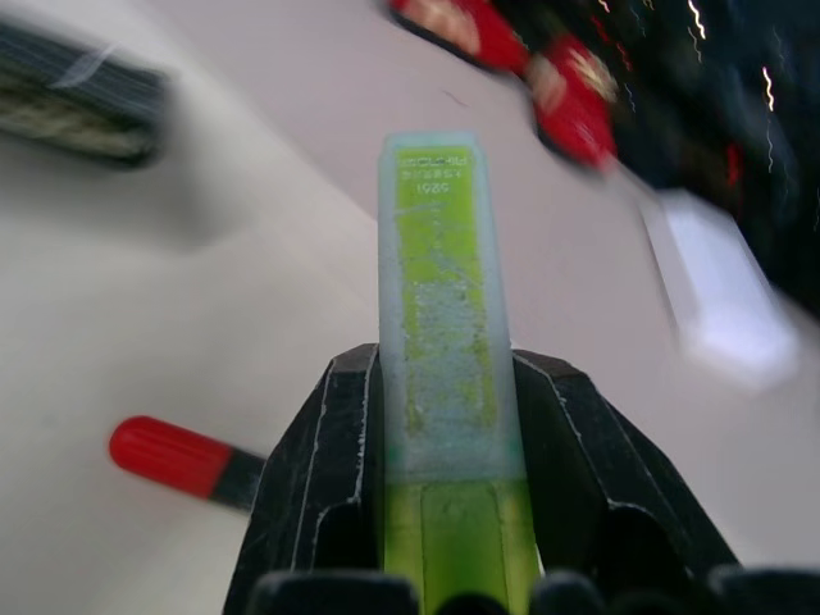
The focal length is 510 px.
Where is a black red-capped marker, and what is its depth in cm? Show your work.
Pixel: (183, 460)
Edges: (175, 489), (195, 433)
Size in the image = √((195 − 175)² + (489 − 433)²) = 59 px
Real size ≈ 1.8 cm
Depth = focal length × real size ÷ size in the image = 510 × 1.8 ÷ 59 = 15.6 cm
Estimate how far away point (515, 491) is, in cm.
7.8
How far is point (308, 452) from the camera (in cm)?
6.4
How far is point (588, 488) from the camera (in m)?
0.061
